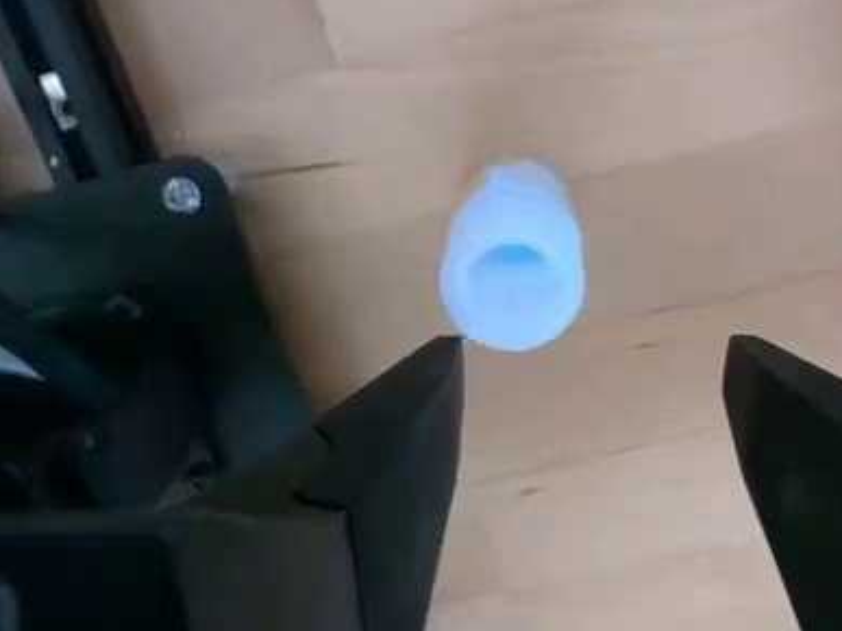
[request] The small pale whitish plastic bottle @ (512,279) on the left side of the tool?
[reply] yep
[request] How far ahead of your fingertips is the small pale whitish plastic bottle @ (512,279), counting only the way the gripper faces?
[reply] 44 mm
